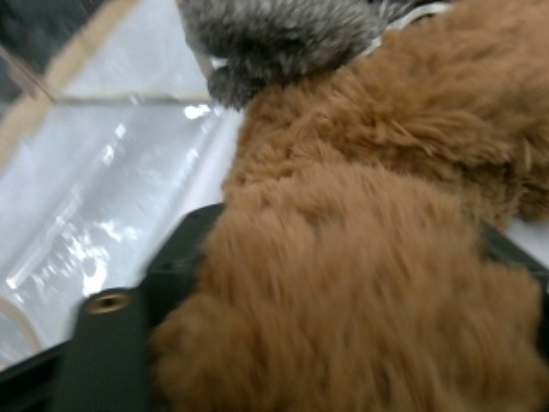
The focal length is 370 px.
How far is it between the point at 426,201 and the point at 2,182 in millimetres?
374

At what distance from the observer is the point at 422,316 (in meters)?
0.064

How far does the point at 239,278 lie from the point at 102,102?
13.92 inches

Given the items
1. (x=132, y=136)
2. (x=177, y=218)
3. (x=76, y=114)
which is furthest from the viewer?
(x=76, y=114)

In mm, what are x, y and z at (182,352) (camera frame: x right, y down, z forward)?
(-16, 25, 65)

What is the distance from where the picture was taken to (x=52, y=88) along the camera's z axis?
387 millimetres

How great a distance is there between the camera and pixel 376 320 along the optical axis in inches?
2.52

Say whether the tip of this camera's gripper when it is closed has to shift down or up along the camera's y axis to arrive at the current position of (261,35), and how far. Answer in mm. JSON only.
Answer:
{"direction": "up", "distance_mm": 72}

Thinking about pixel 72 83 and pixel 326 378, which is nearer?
pixel 326 378

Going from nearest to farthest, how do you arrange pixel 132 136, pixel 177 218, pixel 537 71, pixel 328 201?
pixel 328 201
pixel 537 71
pixel 177 218
pixel 132 136

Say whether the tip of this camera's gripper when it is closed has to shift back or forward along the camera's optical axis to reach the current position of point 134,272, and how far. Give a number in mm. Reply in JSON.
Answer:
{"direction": "forward", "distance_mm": 136}

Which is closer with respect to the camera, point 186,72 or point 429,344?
point 429,344

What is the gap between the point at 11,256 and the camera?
285 millimetres

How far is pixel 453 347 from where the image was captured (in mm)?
61

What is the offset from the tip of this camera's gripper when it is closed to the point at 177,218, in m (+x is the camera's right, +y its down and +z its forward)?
(-0.083, 0.002, 0.153)

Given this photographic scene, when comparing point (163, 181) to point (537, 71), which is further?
point (163, 181)

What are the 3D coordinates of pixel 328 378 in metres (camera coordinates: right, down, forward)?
(0.009, 0.028, 0.060)

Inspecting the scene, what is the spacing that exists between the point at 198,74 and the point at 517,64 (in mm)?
286

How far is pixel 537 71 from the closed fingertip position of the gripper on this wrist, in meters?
0.089

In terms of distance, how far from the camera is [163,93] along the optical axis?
13.57 inches

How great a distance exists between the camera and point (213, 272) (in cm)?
7.7

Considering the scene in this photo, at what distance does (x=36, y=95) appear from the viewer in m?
0.376

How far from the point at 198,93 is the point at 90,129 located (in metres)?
0.107

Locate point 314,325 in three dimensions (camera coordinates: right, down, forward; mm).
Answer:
(7, 21, 65)

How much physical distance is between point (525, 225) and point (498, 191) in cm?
9.7

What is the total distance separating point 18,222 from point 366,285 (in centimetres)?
32.2

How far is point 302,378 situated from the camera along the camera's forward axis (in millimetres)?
61
